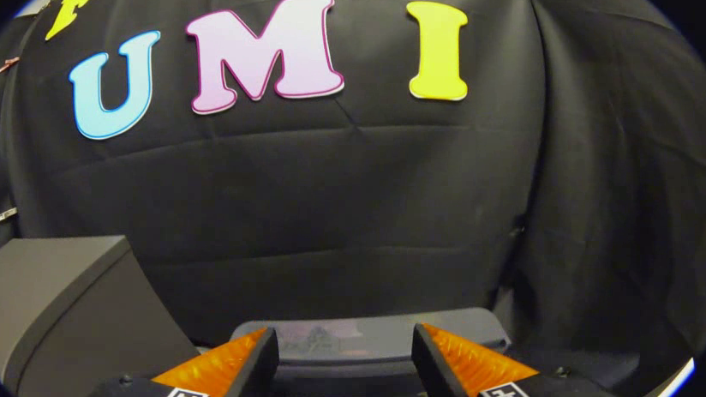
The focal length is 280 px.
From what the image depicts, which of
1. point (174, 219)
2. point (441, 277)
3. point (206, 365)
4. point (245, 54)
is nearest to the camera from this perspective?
point (206, 365)

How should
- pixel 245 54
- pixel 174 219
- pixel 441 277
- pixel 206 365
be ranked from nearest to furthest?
1. pixel 206 365
2. pixel 245 54
3. pixel 174 219
4. pixel 441 277

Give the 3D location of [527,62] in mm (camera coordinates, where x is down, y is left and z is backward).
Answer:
(-443, -481, -574)

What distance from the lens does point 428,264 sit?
2.463 feet

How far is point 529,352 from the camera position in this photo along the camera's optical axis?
2.132 ft

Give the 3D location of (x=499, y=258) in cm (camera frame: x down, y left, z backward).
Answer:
(20.7, -46.4, -77.9)

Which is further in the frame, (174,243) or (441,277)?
(441,277)

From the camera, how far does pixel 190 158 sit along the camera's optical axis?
1.943ft

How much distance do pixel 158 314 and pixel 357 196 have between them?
20.26 inches

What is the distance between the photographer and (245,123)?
0.587 m

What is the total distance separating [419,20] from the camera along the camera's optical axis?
0.537m

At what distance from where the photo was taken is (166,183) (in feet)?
1.976

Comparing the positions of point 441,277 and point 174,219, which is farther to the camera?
point 441,277

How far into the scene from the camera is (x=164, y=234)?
0.641m

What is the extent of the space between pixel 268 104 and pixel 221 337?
0.857m

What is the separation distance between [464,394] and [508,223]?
2.602ft

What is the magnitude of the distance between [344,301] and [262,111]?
2.040 ft

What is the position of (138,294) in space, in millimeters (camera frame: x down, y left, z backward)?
(105, 215, -204)

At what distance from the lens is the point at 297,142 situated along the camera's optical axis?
2.014 feet

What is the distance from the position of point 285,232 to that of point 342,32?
0.575 metres

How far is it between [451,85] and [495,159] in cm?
24.8

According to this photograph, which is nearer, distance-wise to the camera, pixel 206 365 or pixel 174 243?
pixel 206 365

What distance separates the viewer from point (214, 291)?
71.1cm
